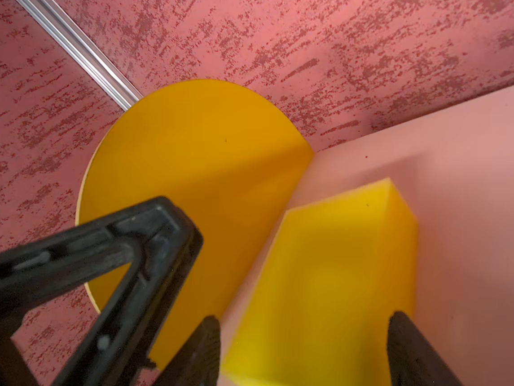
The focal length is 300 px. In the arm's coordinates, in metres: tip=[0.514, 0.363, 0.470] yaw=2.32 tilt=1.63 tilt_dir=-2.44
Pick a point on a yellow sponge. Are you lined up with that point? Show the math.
Yellow sponge: pixel (306, 356)
Going straight down, the gripper lands at: (327, 361)
Offset right in the picture ≈ -0.008 m
Offset up in the picture ≈ 0.005 m
Picture right, in the arm's axes = (cos(yaw), sin(yaw)) = (cos(2.32), sin(2.32)) = (-0.681, 0.732)
Picture up, in the arm's axes = (-sin(yaw), cos(yaw)) = (-0.732, -0.681)
Move = offset right × picture right + offset up × picture up = -0.008 × (-0.681, 0.732) + 0.005 × (-0.732, -0.681) = (0.002, -0.009) m
Goal = tip + move = (0.514, 0.363) + (0.002, -0.009) = (0.516, 0.354) m
Distance to move = √(0.002² + (-0.009)²) = 0.009 m
Lined up (within 0.02 m)? 0.009 < 0.02, so yes
